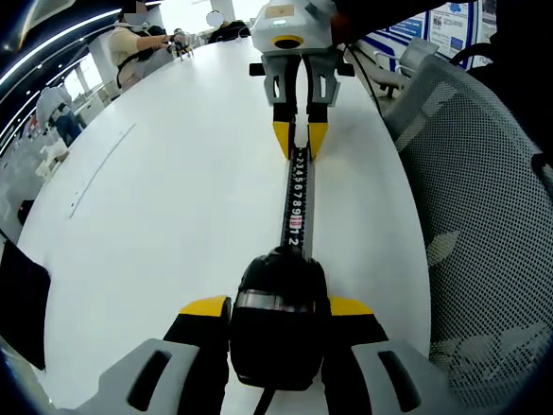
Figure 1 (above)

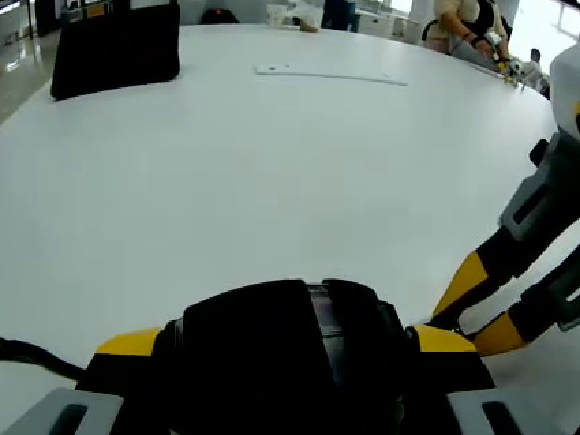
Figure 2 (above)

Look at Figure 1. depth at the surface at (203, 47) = 45.9 inches
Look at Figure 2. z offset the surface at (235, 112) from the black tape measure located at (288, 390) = 10.4 inches
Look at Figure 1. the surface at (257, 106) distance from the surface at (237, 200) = 8.9 inches
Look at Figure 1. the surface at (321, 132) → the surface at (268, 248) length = 5.4 inches
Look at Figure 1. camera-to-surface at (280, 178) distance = 9.3 inches
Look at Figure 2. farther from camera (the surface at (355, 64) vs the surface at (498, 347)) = The surface at (355, 64)
